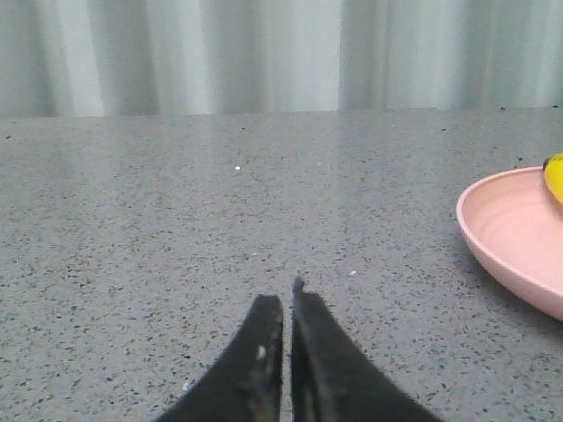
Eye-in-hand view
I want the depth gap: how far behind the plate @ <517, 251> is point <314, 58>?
13.3 inches
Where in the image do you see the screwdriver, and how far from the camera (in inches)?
not in this picture
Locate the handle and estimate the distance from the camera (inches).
handle not found
